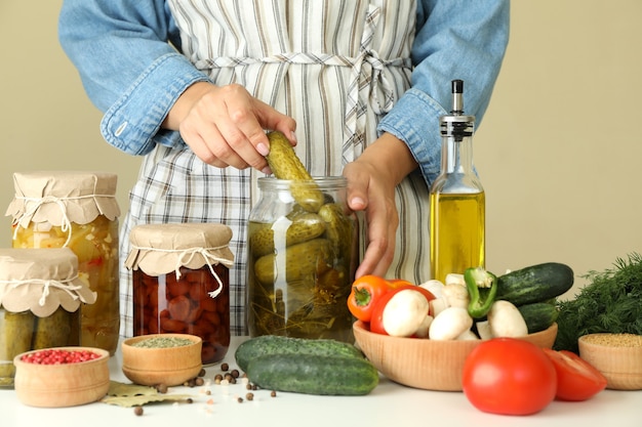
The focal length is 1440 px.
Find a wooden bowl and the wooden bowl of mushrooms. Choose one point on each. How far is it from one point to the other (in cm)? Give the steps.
Wooden bowl: at (427, 357), depth: about 157.7 cm
Wooden bowl of mushrooms: at (441, 338), depth: about 156.6 cm
Offset across the image: about 2.7 cm
Depth offset = 157.7 - 156.6 = 1.1 cm
Straight-line distance = sqrt(offset across the image^2 + depth offset^2) = sqrt(2.7^2 + 1.1^2) = 2.9 cm
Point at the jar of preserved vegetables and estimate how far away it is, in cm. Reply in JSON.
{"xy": [80, 232], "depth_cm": 173.7}
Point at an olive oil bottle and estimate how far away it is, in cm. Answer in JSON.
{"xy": [456, 197], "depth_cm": 174.8}
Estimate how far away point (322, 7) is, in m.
2.168
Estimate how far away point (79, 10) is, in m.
2.251
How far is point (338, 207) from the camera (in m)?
1.780
